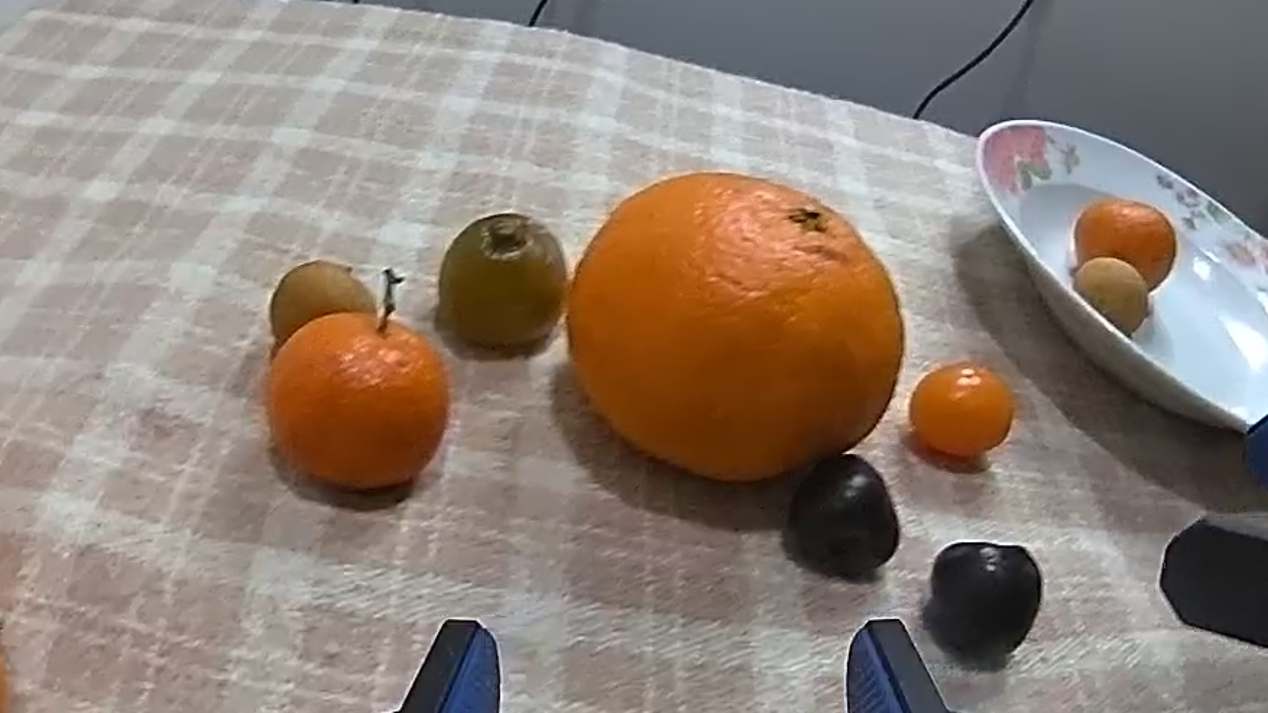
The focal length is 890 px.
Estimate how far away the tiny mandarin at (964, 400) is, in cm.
23.2
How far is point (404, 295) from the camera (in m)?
0.221
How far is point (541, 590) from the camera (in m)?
0.168
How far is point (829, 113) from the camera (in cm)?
36.3
